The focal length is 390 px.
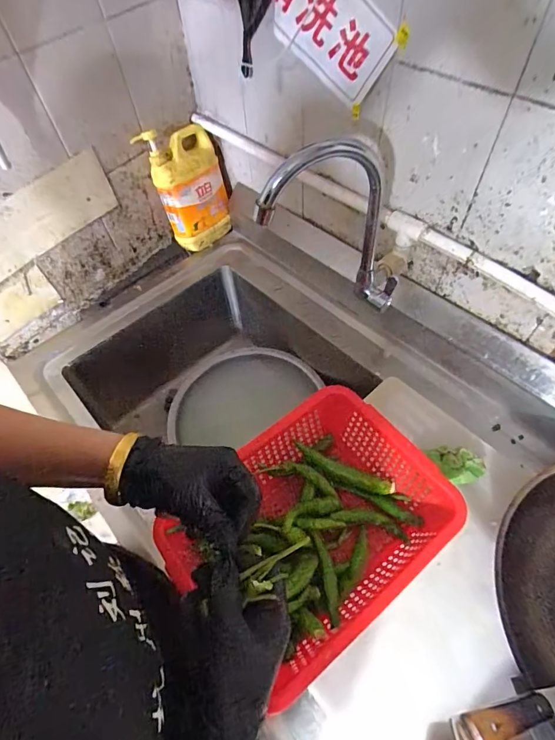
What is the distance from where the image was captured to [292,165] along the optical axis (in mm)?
397

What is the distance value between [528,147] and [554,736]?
60.2 cm

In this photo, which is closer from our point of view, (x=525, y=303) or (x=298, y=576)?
(x=298, y=576)

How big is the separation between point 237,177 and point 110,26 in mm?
321

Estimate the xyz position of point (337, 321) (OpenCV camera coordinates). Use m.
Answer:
(0.119, -0.096, 0.781)

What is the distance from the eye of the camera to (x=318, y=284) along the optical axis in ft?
2.572

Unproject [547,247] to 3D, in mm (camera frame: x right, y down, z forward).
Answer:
(323, -147, 474)

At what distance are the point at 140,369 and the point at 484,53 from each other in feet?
2.561

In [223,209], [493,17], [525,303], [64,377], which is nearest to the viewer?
[493,17]

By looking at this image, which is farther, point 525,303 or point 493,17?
point 525,303

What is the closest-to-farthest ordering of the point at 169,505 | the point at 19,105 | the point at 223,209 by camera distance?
the point at 169,505 → the point at 19,105 → the point at 223,209

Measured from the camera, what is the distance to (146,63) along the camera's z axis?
74.5 cm

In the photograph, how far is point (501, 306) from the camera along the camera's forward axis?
574 mm

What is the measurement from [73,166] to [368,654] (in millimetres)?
889

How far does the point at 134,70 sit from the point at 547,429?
943 millimetres

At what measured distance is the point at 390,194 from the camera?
1.947 feet

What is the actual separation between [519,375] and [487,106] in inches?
13.62

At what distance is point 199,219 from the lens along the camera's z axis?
87.5 centimetres

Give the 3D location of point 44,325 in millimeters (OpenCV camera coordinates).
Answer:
(-488, -93, 826)

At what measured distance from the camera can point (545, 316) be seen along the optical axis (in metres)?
0.527

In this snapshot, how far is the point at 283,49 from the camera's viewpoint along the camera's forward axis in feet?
1.746

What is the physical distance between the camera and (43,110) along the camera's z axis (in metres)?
0.631
